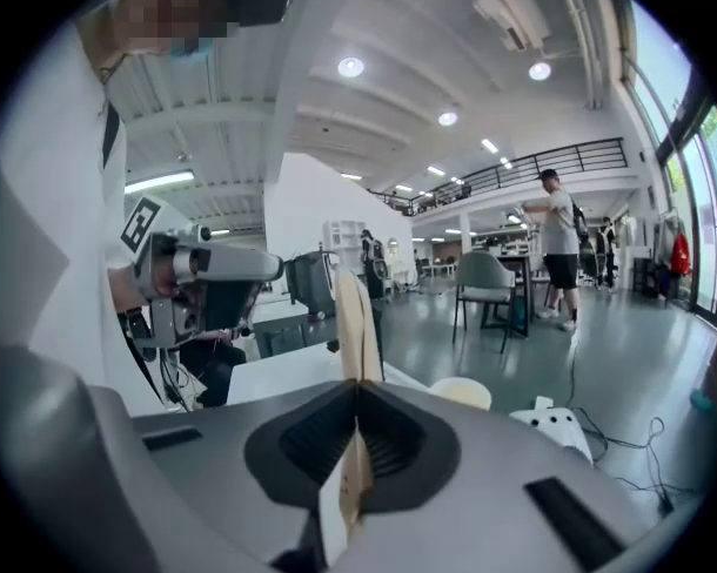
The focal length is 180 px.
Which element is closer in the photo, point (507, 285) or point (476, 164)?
point (507, 285)

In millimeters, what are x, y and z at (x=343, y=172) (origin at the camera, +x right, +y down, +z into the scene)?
(-727, -5563, 7753)

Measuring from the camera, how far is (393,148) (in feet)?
22.008

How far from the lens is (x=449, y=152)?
5.504 metres

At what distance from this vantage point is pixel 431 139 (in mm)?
5629

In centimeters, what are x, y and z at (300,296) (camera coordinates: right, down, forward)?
(-100.7, 17.1, 297.9)

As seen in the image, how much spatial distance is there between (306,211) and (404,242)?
3014mm

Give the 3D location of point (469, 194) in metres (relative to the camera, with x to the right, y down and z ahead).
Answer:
(4.083, -3.452, 5.496)

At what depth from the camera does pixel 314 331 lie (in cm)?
237.4

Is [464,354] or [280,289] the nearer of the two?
[464,354]

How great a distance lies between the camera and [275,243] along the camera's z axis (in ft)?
9.468

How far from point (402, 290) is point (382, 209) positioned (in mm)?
2389

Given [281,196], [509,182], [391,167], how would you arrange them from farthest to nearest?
[391,167]
[509,182]
[281,196]

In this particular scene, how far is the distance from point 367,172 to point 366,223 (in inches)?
216.15

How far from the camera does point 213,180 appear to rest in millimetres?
2532

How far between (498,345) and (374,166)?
9461mm

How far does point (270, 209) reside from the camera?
278.2cm

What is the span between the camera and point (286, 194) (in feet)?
11.037

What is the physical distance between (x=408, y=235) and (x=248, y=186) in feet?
14.810

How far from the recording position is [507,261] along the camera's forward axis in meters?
1.328

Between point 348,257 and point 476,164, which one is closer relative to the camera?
point 348,257

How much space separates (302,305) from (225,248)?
1.447 m

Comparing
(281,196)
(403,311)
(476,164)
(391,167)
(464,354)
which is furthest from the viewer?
(391,167)
